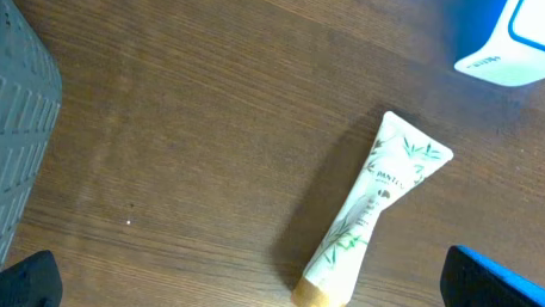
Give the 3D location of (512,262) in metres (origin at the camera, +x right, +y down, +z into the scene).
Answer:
(0.278, 0.126, 0.467)

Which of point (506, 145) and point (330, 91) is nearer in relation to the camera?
point (330, 91)

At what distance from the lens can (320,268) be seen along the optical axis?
0.368m

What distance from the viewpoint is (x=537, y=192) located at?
0.473 meters

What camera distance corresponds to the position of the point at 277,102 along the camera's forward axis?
390 millimetres

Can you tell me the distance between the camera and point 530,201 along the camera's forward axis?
471 mm

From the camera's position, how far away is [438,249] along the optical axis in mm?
442

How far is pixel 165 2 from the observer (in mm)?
359

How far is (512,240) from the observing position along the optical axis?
18.33 inches

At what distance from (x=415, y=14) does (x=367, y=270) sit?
28.1 cm

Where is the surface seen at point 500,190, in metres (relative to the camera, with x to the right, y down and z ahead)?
(0.262, 0.042, 0.459)

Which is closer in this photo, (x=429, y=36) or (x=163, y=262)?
(x=163, y=262)

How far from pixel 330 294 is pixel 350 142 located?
0.151m

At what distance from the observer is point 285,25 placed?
38.9 cm

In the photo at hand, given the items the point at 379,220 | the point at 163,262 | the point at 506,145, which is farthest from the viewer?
the point at 506,145

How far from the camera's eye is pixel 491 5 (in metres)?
0.394

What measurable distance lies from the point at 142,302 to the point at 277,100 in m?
0.233

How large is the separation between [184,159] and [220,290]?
5.24 inches

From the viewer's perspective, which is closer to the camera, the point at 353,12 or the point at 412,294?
the point at 353,12

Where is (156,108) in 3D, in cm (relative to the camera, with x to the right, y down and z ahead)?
(-11.0, -4.3, 36.0)

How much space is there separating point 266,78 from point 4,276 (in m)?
0.328

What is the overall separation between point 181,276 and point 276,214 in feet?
0.357

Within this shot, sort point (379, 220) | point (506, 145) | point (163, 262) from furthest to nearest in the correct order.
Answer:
1. point (506, 145)
2. point (379, 220)
3. point (163, 262)
